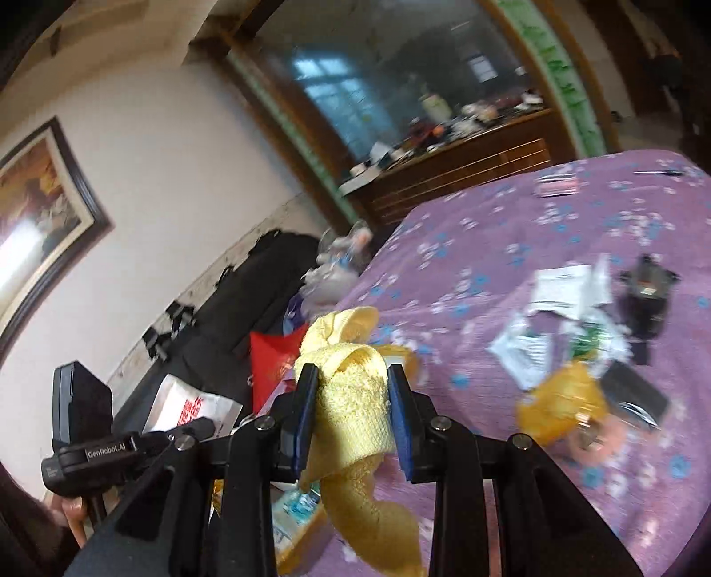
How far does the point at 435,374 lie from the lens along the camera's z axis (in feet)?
0.998

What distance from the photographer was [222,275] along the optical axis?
140.2 centimetres

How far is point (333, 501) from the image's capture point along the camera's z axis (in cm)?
8.1

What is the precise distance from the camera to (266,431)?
0.242 feet

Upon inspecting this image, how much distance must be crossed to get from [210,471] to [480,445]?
8.2 centimetres

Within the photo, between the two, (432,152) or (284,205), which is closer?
(432,152)

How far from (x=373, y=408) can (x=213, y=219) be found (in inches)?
64.15

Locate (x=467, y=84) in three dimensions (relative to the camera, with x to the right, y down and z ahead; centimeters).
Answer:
(53.5, -101.2, 90.1)

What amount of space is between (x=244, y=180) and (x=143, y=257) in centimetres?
81.2

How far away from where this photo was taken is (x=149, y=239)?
113.0 centimetres

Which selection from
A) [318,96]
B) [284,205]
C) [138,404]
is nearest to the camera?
[138,404]

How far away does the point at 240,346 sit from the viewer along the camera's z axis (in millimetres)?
1171

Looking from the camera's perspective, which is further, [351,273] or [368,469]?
[351,273]

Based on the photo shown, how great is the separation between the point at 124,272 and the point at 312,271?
3.278 feet

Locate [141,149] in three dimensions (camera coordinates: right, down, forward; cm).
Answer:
(-123.7, -89.1, 106.2)

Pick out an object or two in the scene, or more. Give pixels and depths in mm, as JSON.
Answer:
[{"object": "yellow towel", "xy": [353, 399], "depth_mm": 104}]

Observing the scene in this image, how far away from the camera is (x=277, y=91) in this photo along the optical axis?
1.201m

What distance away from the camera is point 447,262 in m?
0.477
